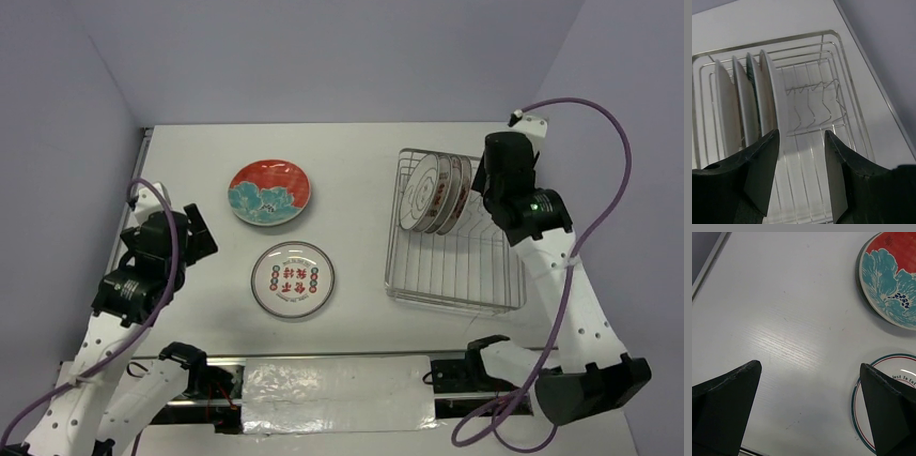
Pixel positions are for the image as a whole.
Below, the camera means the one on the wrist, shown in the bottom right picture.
What is the lateral distance, with direction, from the gripper tips to the red plate @ (912, 278)? Answer in centimetres.
Roughly 19.6 centimetres right for the red plate @ (912, 278).
What's the remaining forward stroke to the red plate @ (912, 278)? Answer in centimetres.
25.4 centimetres forward.
